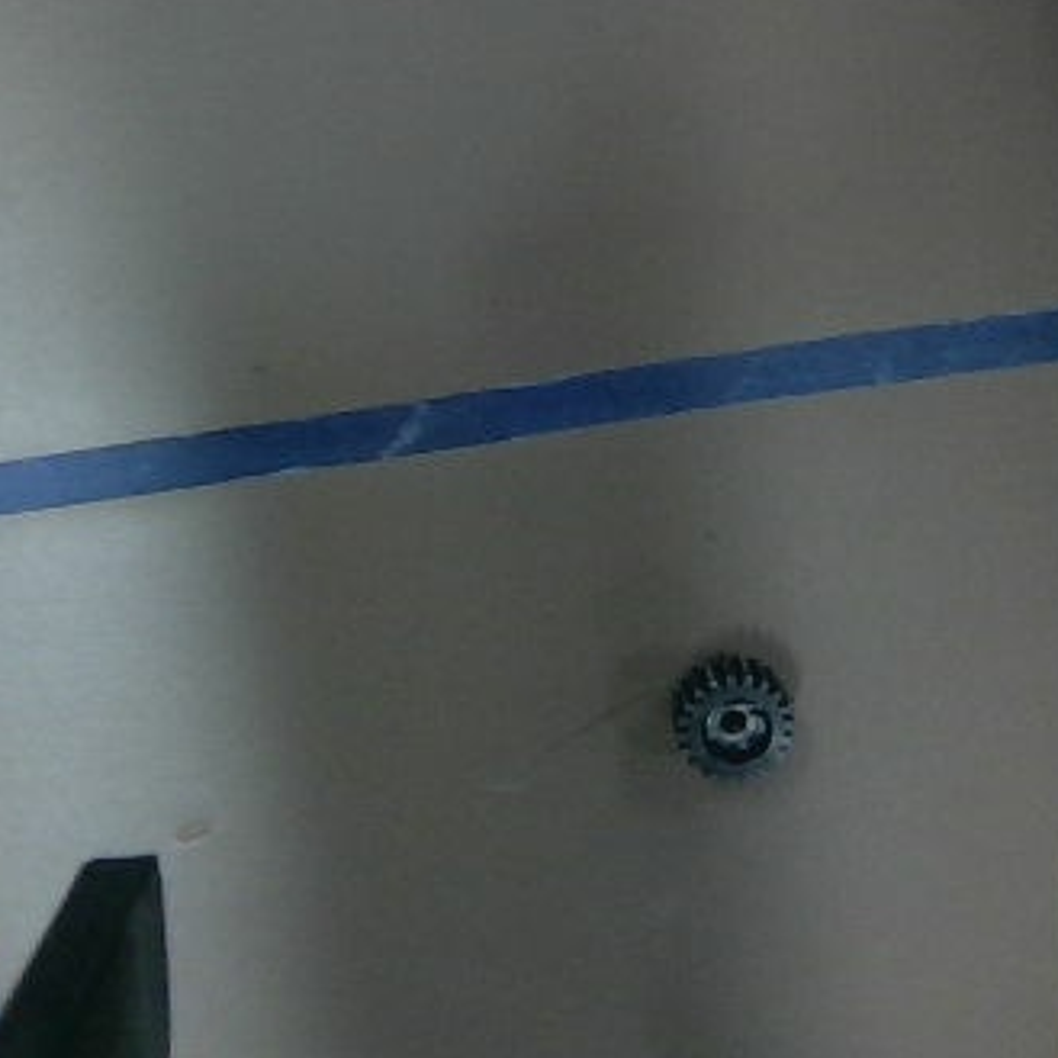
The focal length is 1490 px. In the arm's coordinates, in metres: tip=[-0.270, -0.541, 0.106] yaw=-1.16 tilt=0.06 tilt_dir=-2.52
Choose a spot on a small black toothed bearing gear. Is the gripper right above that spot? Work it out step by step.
Small black toothed bearing gear: at (731, 709)
Where the gripper would land: (557, 549)
Error right in the image ≈ 0.032 m
Error up in the image ≈ -0.030 m
Image right, in the arm's axes = (cos(yaw), sin(yaw)) = (cos(-1.16), sin(-1.16)) = (0.399, -0.917)
Image up, in the arm's axes = (-sin(yaw), cos(yaw)) = (0.917, 0.399)
Move = error right * image right + error up * image up = 0.032 * (0.399, -0.917) + (-0.030) * (0.917, 0.399) = (-0.015, -0.041) m
Target = tip + move = (-0.270, -0.541) + (-0.015, -0.041) = (-0.285, -0.582) m
Length of the move = sqrt((-0.015)^2 + (-0.041)^2) = 0.044 m
Lined up (within 0.02 m)? 0.044 >= 0.02, so no
